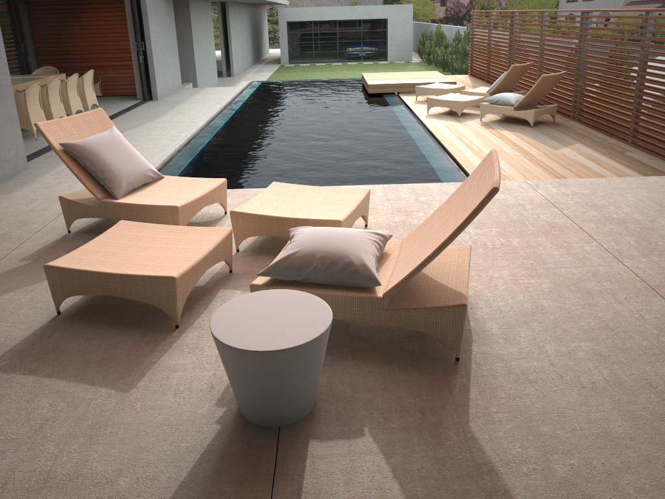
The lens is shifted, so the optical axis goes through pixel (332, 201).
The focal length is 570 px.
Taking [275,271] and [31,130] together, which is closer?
[275,271]

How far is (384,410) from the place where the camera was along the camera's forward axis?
7.50ft

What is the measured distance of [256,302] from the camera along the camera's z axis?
92.4 inches

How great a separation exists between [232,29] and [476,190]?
899 inches

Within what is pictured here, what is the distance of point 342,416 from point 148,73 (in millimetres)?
12219

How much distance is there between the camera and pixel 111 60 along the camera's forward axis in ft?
56.6

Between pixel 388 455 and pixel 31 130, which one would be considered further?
pixel 31 130

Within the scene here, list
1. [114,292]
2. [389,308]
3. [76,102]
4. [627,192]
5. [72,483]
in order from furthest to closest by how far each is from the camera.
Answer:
[76,102] > [627,192] > [114,292] > [389,308] > [72,483]

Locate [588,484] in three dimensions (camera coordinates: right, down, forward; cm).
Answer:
(85, 94, 190)

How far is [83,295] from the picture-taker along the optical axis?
9.89ft

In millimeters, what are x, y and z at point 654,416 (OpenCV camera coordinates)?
(1240, 828, 2207)

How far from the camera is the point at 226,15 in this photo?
23.2 meters

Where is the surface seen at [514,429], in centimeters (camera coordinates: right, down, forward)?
(68, 86, 216)

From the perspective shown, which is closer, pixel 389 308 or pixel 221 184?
pixel 389 308

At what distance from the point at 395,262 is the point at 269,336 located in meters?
1.03

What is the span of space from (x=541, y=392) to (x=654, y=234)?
7.07ft

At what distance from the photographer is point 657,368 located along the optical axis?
98.3 inches

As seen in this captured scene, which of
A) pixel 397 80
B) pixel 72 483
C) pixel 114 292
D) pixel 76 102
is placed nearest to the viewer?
pixel 72 483

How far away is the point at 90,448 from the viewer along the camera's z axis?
2.13 m

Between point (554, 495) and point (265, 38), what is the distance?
37.3 meters

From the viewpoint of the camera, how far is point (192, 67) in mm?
17025

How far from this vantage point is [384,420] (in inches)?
87.8

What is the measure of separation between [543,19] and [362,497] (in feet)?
34.8
